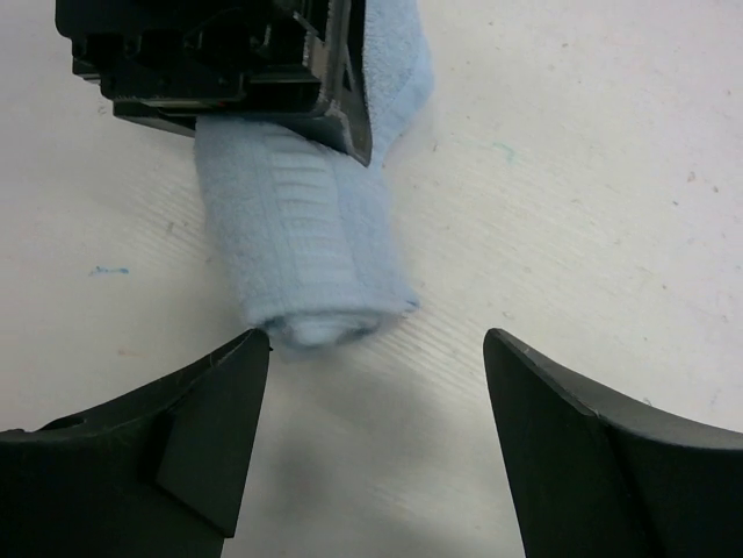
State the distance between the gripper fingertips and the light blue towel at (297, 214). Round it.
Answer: Roughly 2 inches.
